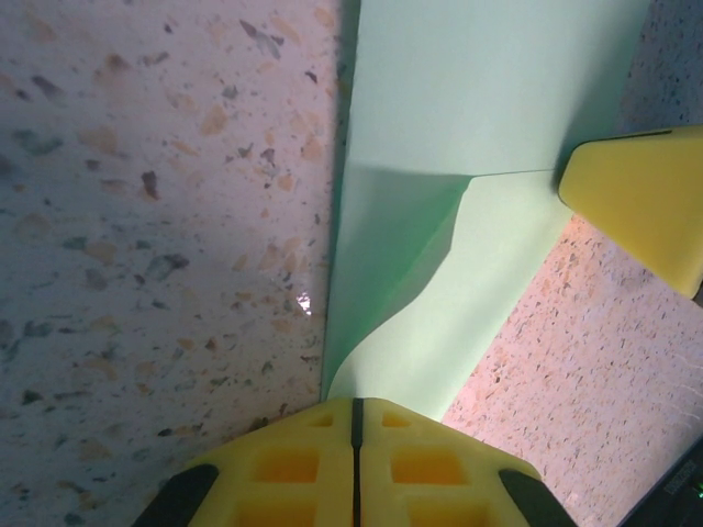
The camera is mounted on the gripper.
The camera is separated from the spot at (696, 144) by 87 millimeters.
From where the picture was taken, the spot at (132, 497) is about 70 millimeters away.
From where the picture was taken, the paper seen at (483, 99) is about 89 millimeters away.
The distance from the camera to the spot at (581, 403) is 173 millimeters.
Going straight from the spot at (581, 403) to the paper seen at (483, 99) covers 141 millimeters.
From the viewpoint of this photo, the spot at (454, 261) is 99 millimeters away.
